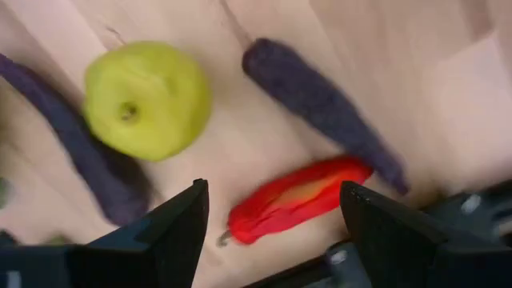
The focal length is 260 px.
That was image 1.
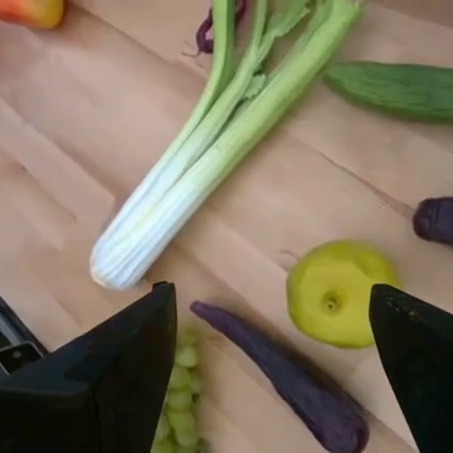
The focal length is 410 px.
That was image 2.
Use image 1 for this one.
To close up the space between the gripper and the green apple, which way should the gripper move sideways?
Left.

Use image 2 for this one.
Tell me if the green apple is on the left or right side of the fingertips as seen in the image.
Right.

